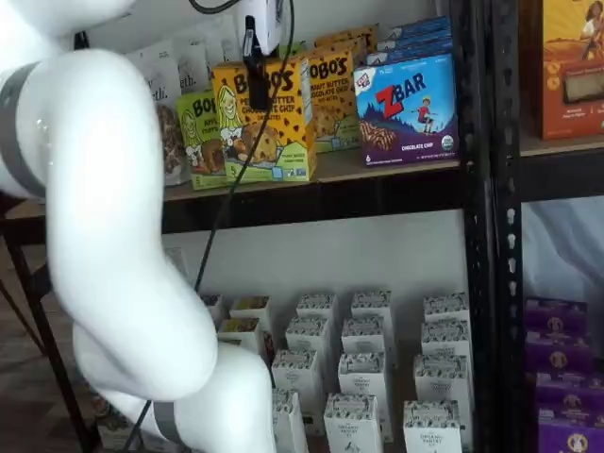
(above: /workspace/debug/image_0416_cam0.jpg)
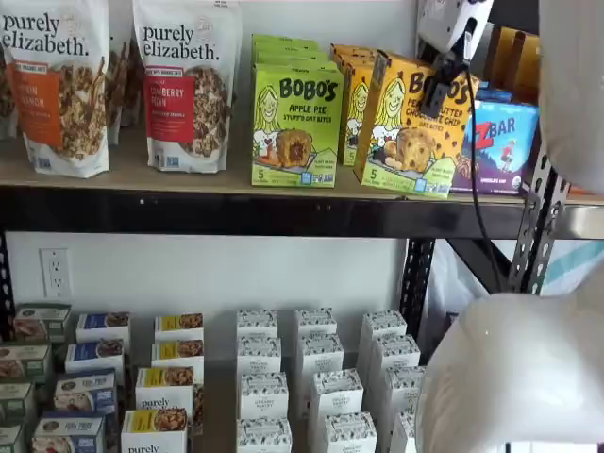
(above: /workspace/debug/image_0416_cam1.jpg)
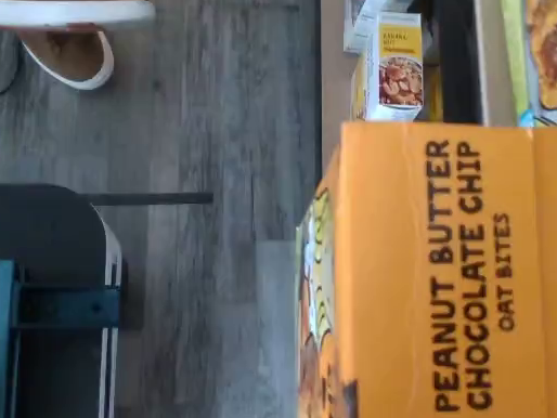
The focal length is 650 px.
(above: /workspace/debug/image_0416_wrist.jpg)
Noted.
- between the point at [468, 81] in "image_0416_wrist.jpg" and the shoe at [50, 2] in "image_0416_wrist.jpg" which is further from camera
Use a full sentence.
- Comparing how far the point at [468, 81] in "image_0416_wrist.jpg" and the shoe at [50, 2] in "image_0416_wrist.jpg" are from the camera, the farther is the shoe at [50, 2] in "image_0416_wrist.jpg".
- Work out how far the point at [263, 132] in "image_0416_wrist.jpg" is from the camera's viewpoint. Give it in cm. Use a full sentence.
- From where the picture was taken, the point at [263, 132] in "image_0416_wrist.jpg" is about 111.2 centimetres away.
